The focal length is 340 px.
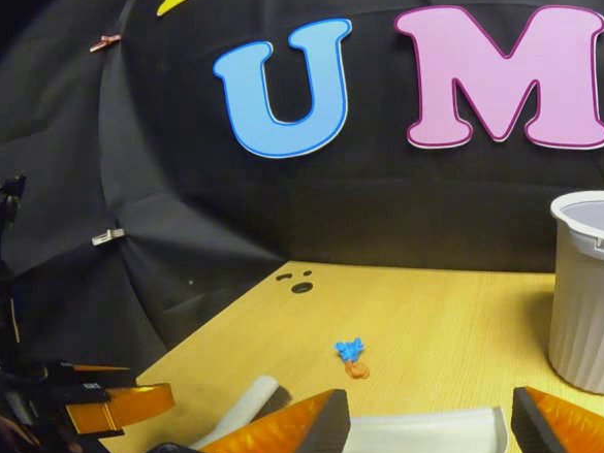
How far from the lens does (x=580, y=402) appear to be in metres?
0.234

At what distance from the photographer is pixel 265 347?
1.854 ft

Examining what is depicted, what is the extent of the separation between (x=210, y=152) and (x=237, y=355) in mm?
565

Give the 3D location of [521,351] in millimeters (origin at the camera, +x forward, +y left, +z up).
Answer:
(370, -309, -212)

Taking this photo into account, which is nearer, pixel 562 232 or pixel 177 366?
pixel 562 232

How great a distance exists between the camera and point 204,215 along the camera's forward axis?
0.941 meters

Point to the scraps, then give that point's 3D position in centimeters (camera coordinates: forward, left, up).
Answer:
[352,356], at (46.5, -6.6, -22.4)

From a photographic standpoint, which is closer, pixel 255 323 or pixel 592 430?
pixel 592 430

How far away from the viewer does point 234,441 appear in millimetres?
95

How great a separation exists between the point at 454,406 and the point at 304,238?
0.599 m

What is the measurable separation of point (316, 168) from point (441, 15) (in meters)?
0.443

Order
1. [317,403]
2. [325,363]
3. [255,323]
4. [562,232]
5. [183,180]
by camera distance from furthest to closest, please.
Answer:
[183,180] → [255,323] → [325,363] → [562,232] → [317,403]

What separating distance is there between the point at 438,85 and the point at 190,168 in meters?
0.690

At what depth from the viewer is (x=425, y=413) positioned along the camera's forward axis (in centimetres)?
32.4

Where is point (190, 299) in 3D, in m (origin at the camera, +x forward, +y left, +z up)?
(0.942, 0.353, -0.231)

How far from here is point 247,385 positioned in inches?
18.51

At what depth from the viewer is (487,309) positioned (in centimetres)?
50.6

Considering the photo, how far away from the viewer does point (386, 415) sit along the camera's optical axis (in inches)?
13.53
